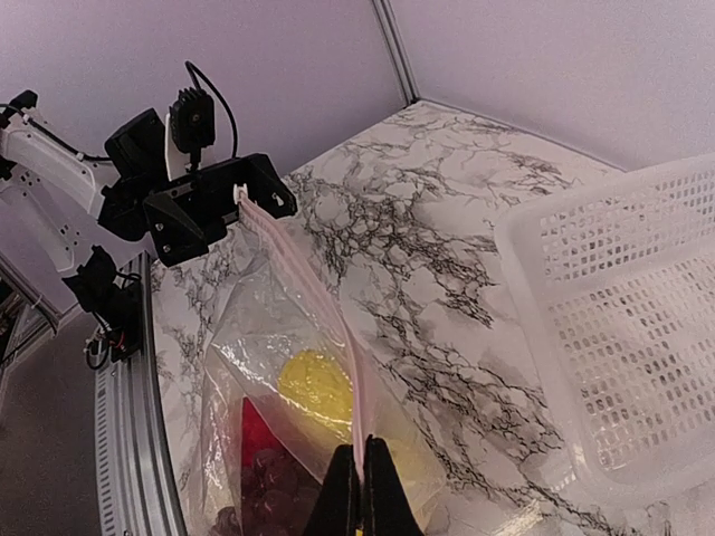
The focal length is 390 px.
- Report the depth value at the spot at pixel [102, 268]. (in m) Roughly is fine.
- 0.54 metres
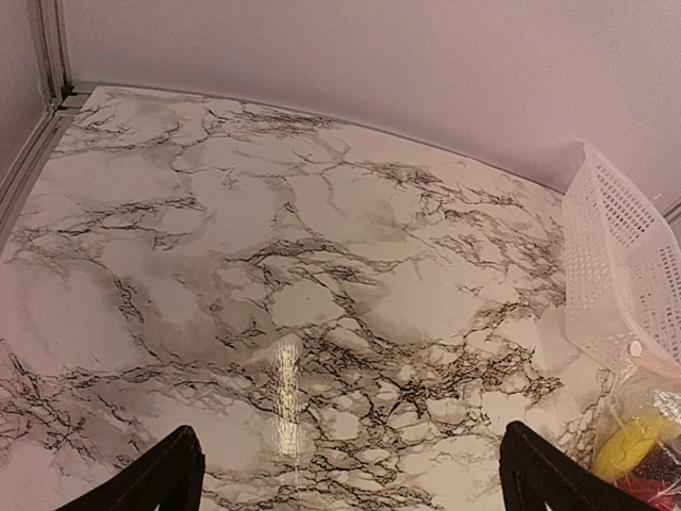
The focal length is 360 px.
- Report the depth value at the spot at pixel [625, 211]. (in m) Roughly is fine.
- 0.49 metres
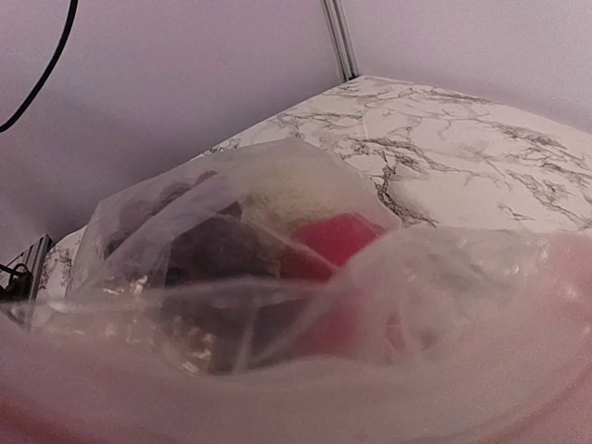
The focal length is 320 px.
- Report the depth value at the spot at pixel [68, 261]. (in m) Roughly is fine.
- 0.39 metres
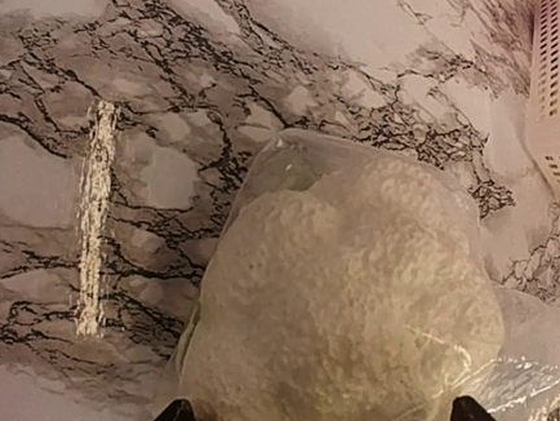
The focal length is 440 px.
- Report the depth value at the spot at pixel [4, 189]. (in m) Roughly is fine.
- 0.11 metres
